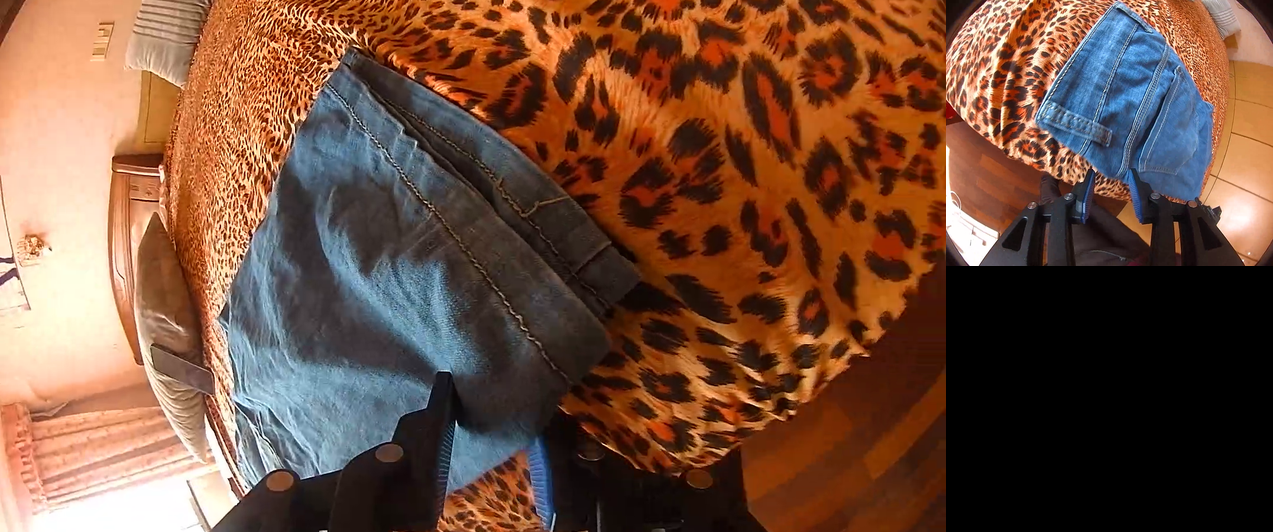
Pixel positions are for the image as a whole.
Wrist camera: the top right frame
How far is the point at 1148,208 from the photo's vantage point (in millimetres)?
67

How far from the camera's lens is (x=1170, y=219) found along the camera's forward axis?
0.051m

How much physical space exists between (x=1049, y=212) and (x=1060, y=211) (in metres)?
0.012

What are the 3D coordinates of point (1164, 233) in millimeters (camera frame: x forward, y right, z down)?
(43, 26, 44)

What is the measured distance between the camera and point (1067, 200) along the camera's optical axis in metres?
0.070

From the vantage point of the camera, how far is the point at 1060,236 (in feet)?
0.138

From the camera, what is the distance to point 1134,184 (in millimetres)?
94

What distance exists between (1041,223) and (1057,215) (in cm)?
1.9

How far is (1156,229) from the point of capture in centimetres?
4.7

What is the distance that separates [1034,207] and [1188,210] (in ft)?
0.313

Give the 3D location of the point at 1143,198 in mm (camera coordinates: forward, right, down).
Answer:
(75, 22, 39)

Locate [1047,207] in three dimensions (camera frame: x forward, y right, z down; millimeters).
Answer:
(66, -42, 45)

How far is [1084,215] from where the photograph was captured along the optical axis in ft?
0.208

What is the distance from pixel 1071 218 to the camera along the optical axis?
0.201 feet

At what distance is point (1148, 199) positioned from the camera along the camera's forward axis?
7.2cm
